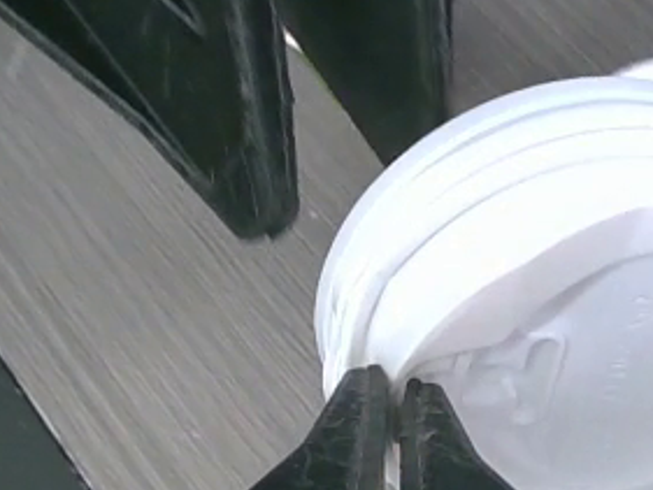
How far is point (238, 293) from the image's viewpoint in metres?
0.47

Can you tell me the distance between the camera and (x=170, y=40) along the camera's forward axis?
0.16 metres

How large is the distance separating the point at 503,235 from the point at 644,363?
0.04 m

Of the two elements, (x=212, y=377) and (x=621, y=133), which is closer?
(x=621, y=133)

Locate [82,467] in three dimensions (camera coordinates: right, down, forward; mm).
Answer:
(-121, 112, 462)

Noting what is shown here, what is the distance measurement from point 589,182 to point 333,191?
1.127ft

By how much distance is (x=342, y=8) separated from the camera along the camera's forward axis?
0.660 ft

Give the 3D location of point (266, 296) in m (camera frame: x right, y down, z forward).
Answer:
(-0.030, 0.026, 0.465)

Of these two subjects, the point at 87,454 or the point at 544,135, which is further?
the point at 87,454

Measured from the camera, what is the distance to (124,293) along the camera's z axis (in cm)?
48.3

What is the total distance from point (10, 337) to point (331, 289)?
37.7cm

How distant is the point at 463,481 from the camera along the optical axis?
9.5 cm

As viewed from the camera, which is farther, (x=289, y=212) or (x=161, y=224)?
(x=161, y=224)

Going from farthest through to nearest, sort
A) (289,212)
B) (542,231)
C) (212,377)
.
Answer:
(212,377)
(289,212)
(542,231)

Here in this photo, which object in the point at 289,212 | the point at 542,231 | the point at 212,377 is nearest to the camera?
the point at 542,231

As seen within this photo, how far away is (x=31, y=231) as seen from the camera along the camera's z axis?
505 millimetres

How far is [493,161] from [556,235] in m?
0.01

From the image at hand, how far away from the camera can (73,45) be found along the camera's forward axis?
6.60 inches

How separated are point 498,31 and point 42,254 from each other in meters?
0.27

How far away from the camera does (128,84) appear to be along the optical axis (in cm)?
16.9

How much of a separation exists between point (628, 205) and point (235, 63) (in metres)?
0.07

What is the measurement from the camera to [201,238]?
1.580 ft

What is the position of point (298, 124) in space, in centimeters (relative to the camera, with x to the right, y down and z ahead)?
(-1.4, -6.3, 48.7)
